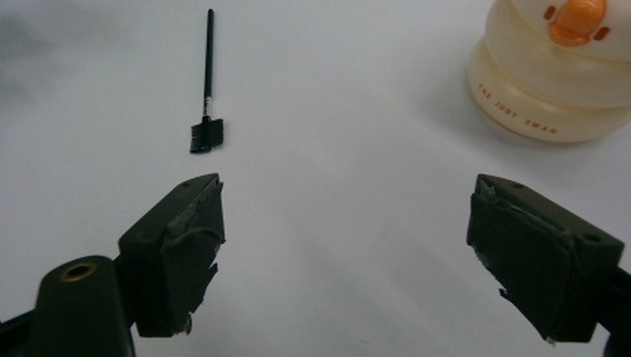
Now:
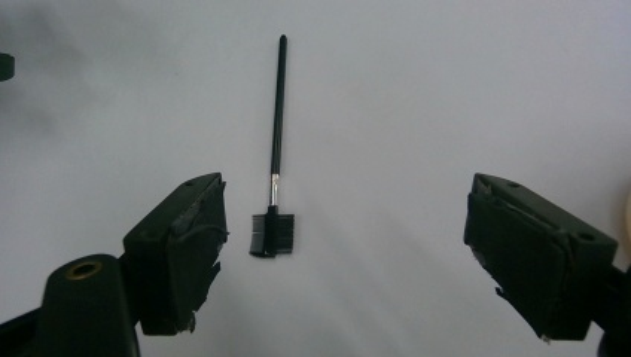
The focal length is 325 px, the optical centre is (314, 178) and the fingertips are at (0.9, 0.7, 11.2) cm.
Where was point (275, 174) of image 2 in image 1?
[208, 97]
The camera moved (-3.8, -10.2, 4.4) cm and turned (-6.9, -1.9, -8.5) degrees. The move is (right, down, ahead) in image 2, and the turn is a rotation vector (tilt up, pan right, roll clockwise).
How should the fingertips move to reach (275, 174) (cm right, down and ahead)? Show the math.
Same point in image 1: (208, 97)
Lens distortion: small
Corrected for the turn = (208, 97) rotated by (6.9, 1.9, 8.5) degrees = (232, 40)
Shift in y = 40 - 174 = -134 px
Pixels from centre = 40 - 178 = -138 px
Depth = (focal length * move down - pixels from centre * move ahead) / shift = (325 * (-10.2) - (-138) * 4.4) / (-134) = (-3315 - (-607.2)) / (-134) = -2707.8 / (-134) = 20.2 cm
Right of the camera = (x - centre x) * depth / focal length = (275 - 314) * 20.2 / 325 = -2.4 cm
Down from the camera = (y - centre y) * depth / focal length = (174 - 178) * 20.2 / 325 = -0.2 cm
Offset = (right, down, depth) - fingertips = (-2.4, -0.2, 20.2) - (0.9, 0.7, 11.2) = (-3.3, -0.9, 9.0) cm
Would the fingertips close on that exact spot? no
